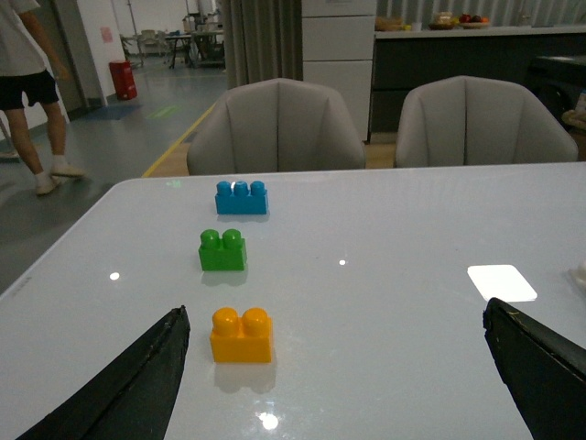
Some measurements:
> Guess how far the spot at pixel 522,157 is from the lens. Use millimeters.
977 mm
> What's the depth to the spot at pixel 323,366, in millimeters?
398 mm
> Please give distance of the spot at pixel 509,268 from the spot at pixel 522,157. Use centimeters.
59.1 cm
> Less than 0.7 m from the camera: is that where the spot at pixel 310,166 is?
no
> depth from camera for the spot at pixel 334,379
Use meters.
0.383 m
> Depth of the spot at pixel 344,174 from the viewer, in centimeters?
87.4 cm
